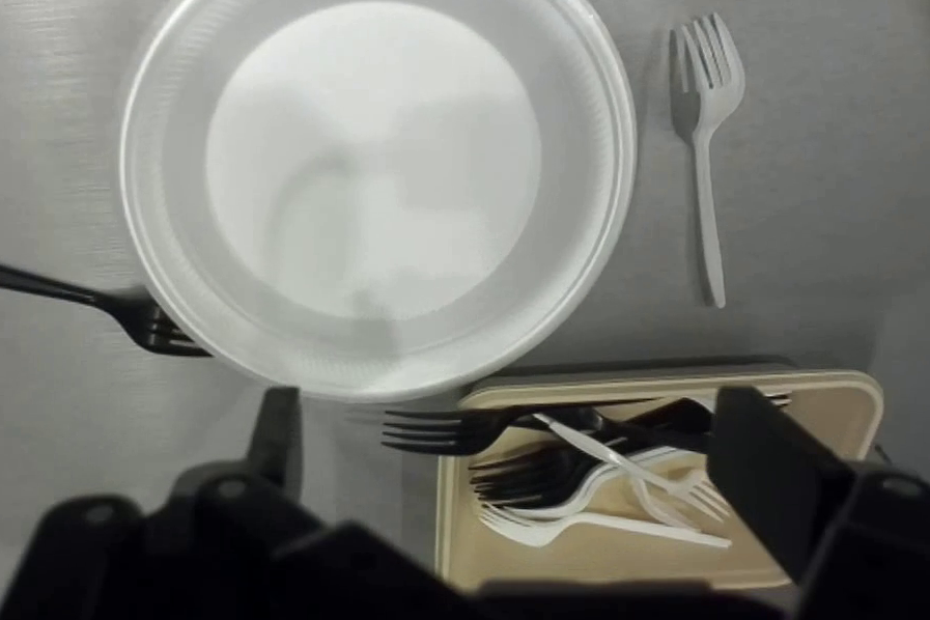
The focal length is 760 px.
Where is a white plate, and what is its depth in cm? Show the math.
Pixel: (373, 151)
Edge pixels: (119, 171), (633, 171)
Apparent size = 633 − 119 = 514 px
Actual size ≈ 22.4 cm
Distance = focal length × actual size ÷ apparent size = 760 × 22.4 ÷ 514 = 33.1 cm
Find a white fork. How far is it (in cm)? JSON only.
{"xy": [704, 162], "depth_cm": 36.0}
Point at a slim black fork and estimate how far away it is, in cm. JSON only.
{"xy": [36, 282], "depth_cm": 37.1}
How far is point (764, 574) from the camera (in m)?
0.477
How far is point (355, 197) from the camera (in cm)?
35.5
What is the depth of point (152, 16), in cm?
31.2
